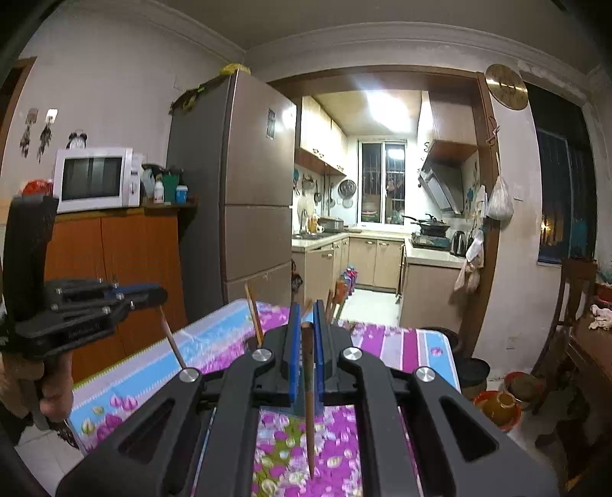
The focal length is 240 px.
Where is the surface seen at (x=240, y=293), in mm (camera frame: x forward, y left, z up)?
(1106, 325, -199)

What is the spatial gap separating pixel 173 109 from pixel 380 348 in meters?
1.693

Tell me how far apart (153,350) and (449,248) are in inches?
89.11

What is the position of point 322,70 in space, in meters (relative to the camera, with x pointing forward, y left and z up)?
(1.319, -0.111, 1.325)

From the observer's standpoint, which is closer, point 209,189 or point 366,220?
point 209,189

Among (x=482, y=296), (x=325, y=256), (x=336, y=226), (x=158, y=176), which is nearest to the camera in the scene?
(x=158, y=176)

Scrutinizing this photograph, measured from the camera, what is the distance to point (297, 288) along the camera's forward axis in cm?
197.6

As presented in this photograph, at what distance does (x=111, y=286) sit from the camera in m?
0.155

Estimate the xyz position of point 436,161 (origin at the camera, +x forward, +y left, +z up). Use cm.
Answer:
(189.3, -124.1, 87.6)

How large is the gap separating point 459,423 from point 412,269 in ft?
5.504

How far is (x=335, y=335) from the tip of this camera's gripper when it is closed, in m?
0.037

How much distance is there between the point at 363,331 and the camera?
2.241ft

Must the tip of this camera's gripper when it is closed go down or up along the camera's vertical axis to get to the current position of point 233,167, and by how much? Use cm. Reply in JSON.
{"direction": "up", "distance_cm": 42.2}

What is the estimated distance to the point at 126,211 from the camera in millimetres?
744

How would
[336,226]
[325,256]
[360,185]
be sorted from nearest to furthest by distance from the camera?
[325,256] < [336,226] < [360,185]

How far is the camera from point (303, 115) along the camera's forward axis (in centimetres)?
195.5

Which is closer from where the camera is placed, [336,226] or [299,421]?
[299,421]

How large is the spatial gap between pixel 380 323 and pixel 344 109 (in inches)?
97.37

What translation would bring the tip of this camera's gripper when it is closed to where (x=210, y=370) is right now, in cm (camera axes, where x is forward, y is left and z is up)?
(33.5, 22.8, -23.9)

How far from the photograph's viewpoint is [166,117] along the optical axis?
3.662 ft

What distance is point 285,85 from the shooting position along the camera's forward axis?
1.478m

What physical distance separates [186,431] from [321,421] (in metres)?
0.399

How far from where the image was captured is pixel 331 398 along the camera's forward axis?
0.217 feet

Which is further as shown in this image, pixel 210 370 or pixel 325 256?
pixel 325 256

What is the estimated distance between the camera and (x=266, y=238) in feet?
4.112

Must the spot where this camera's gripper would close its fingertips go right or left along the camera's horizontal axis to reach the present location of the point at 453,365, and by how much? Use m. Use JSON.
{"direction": "right", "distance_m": 0.375}

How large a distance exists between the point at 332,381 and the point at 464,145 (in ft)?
6.232
